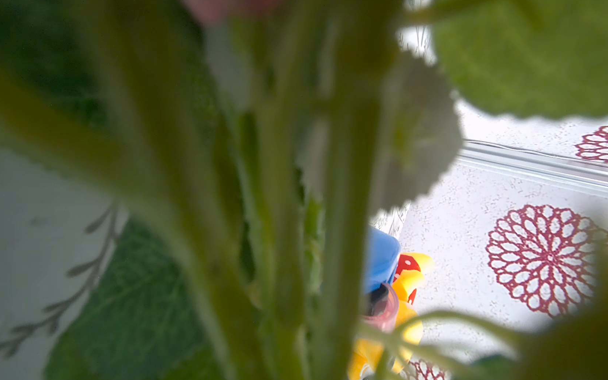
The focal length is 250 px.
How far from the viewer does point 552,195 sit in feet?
1.684

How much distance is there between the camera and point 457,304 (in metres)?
0.526

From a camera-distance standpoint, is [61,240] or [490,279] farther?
[490,279]

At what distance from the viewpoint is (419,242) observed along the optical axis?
0.585 m

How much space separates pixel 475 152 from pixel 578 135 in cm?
16.1

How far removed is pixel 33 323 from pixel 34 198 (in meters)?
0.026

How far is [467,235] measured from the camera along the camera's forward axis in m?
0.553

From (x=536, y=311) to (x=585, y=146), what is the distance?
305 millimetres

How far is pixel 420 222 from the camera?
0.595 metres

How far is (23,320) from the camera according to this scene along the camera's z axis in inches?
1.95

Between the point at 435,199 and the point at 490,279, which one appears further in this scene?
the point at 435,199

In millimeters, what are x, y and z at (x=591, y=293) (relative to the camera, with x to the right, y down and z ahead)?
(531, 178, 456)

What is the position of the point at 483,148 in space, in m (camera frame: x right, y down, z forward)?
(0.410, -0.089, 0.561)

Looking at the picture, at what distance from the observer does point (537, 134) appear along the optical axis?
1.576 feet

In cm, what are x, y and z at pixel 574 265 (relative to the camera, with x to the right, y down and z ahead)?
(52.1, 13.5, 47.4)

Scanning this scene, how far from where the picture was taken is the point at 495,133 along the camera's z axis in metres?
0.528

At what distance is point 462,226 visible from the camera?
22.04 inches

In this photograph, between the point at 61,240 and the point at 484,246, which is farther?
the point at 484,246

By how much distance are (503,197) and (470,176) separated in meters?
0.076

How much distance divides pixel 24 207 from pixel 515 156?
708 mm
